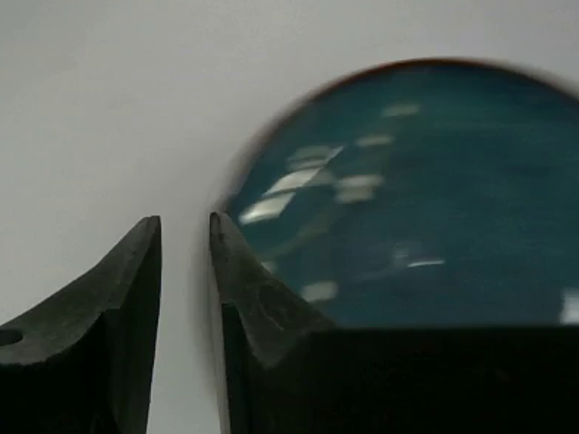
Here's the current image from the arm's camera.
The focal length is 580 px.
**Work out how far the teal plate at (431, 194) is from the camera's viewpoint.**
27.5 cm.

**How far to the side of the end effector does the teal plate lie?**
Right: 11.3 cm.

